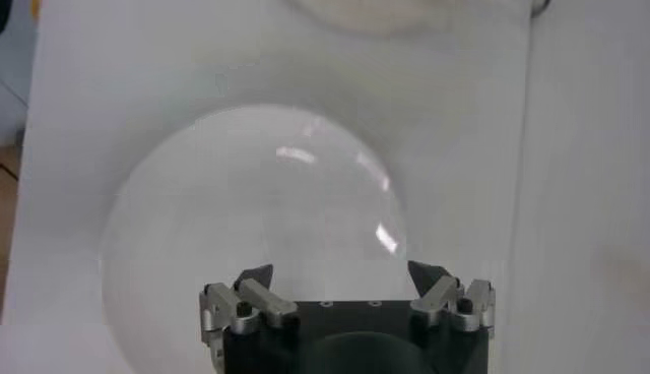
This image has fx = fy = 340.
distance camera to the plate near (202, 235) = 13.0 inches
more remote of the spot at pixel (563, 305) and the spot at pixel (168, 312) = The spot at pixel (563, 305)
the spot at pixel (550, 45) depth value = 18.9 inches
the spot at pixel (252, 24) depth estimate = 13.9 inches
nearer to lens (the spot at pixel (318, 145) / the spot at pixel (549, 133)) = The spot at pixel (318, 145)
